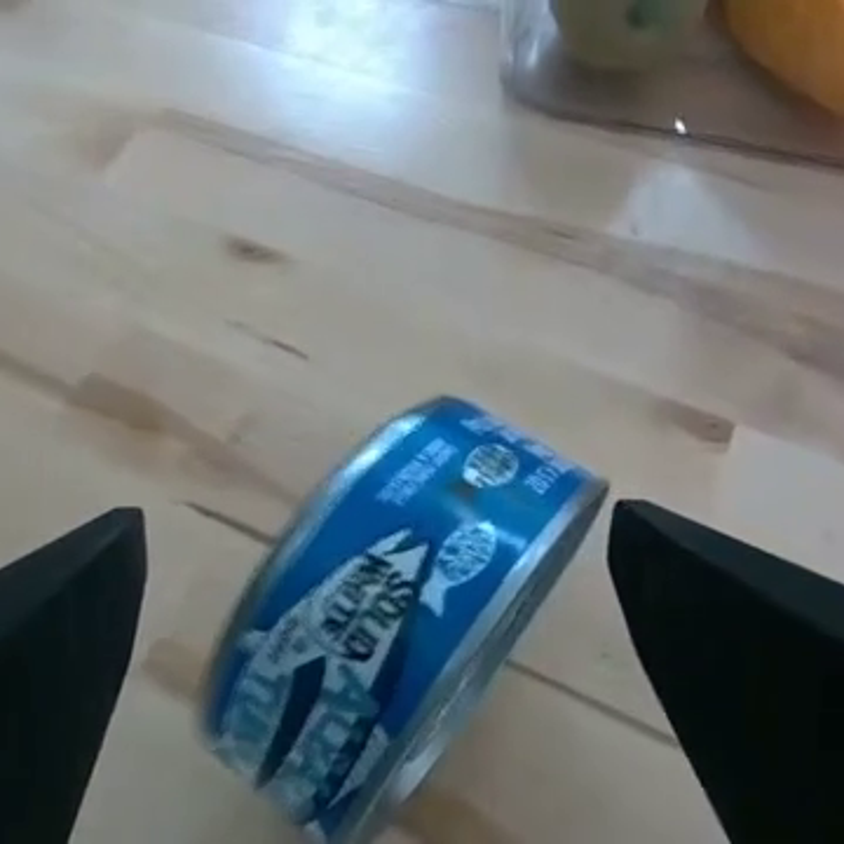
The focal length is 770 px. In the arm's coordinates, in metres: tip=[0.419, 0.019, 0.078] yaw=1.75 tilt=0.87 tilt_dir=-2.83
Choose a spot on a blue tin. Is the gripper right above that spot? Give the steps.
Blue tin: pixel (385, 603)
Spot straight below the gripper: (399, 551)
Offset right in the image ≈ -0.002 m
Offset up in the image ≈ -0.007 m
Image right, in the arm's axes = (cos(yaw), sin(yaw)) = (cos(1.75), sin(1.75)) = (-0.178, 0.984)
Image up, in the arm's axes = (-sin(yaw), cos(yaw)) = (-0.984, -0.178)
Move = offset right × image right + offset up × image up = -0.002 × (-0.178, 0.984) + (-0.007) × (-0.984, -0.178) = (0.007, -0.001) m
New position = tip + move = (0.419, 0.019) + (0.007, -0.001) = (0.426, 0.018) m
Distance to move = √(0.007² + (-0.001)²) = 0.007 m
Lined up (within 0.02 m)? 0.007 < 0.02, so yes
